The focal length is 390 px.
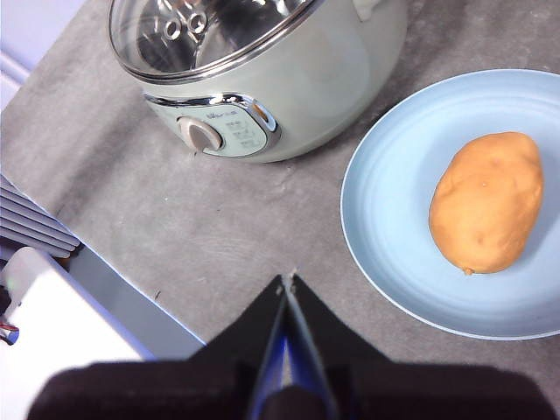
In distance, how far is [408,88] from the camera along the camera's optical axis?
14.20 inches

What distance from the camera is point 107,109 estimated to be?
1.815 ft

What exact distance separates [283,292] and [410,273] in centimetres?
20.0

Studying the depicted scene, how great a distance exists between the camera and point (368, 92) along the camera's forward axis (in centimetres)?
32.8

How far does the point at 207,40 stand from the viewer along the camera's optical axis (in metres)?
0.399

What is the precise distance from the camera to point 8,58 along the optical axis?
1.119m

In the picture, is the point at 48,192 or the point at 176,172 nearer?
the point at 176,172

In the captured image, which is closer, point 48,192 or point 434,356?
point 434,356

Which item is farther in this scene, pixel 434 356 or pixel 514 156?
pixel 434 356

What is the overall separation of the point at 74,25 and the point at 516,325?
2.640ft

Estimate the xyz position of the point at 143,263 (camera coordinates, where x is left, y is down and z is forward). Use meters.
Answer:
(0.149, 0.057, 0.410)

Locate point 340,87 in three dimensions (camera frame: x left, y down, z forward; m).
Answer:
(-0.041, -0.093, 0.305)

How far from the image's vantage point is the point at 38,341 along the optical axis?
0.422 meters

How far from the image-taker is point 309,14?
25.5cm

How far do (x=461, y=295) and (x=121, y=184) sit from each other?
1.276 ft

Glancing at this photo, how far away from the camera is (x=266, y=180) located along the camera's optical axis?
1.268ft

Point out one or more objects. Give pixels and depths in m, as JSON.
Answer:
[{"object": "sage-green steamer", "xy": [297, 87], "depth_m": 0.287}, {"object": "orange-brown potato", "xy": [487, 213], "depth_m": 0.233}, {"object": "light-blue plate", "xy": [394, 210], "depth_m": 0.315}]

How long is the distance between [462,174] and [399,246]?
77mm
